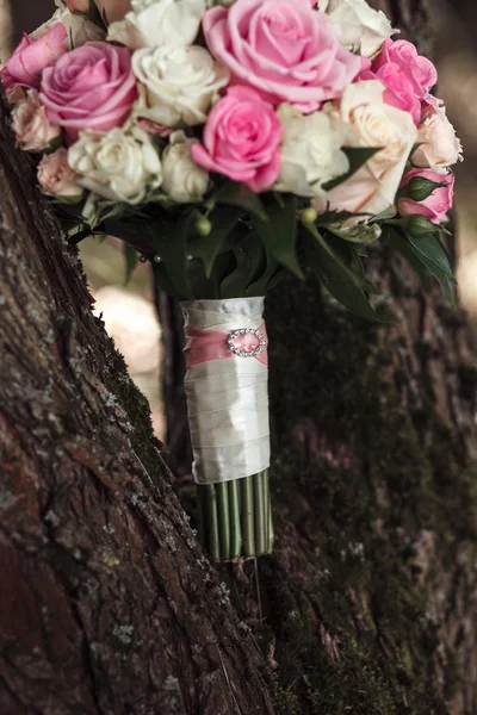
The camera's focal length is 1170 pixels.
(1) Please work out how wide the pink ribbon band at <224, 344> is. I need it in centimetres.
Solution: 1.6
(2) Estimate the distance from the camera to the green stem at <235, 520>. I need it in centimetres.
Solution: 68.5
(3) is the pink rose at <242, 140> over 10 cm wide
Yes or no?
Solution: no
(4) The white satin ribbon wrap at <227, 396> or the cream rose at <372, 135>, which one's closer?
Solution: cream rose
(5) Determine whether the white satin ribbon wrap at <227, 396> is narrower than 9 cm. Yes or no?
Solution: yes
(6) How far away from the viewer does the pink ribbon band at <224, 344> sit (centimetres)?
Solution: 66.2
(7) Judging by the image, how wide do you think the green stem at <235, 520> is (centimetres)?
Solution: 0.5
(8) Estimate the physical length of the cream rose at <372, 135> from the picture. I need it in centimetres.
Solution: 6.6
